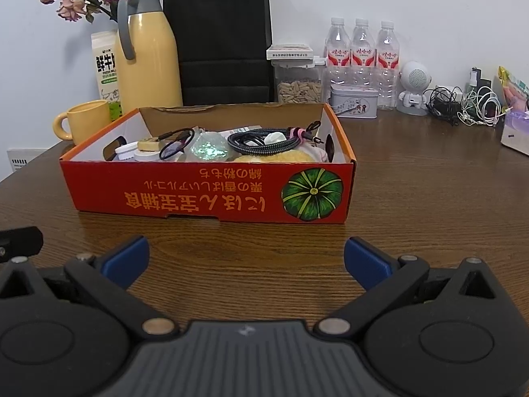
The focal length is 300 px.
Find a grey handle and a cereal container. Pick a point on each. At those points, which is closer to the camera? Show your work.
Grey handle: at (122, 7), depth ≈ 46.2 cm
Cereal container: at (299, 77), depth ≈ 62.7 cm
Depths: 46.2 < 62.7
Answer: grey handle
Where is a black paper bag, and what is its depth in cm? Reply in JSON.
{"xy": [219, 19], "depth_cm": 61.9}
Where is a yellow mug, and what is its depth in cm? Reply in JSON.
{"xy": [87, 118], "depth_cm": 53.3}
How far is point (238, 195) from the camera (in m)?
0.291
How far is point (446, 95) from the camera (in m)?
0.611
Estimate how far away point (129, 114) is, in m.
0.469
